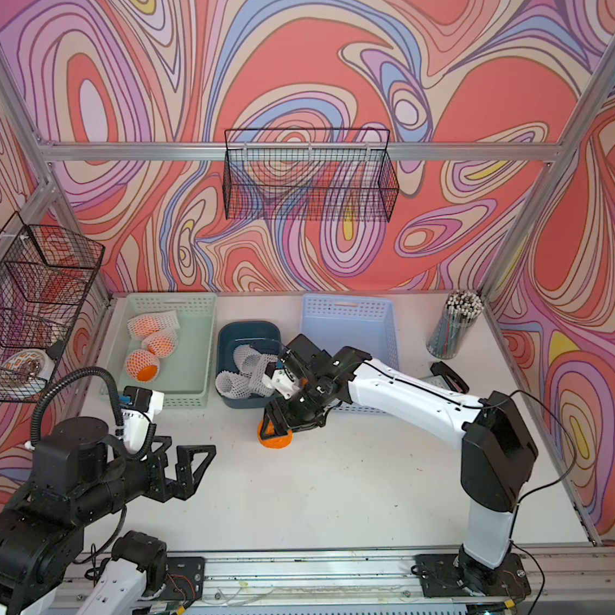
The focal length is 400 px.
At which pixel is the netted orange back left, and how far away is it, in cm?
(140, 325), 106.6 cm
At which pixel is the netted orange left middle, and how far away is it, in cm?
(143, 367), 97.5 cm
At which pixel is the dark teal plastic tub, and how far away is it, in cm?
(263, 335), 107.5 cm
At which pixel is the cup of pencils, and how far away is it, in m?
(444, 341), 1.022 m
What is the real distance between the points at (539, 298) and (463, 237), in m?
0.254
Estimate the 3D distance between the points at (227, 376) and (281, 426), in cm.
23.6
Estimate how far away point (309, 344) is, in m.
0.694
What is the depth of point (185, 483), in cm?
51.3
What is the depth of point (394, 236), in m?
1.122
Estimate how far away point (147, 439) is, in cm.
48.2
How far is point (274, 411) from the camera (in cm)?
74.5
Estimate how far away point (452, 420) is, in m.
0.495
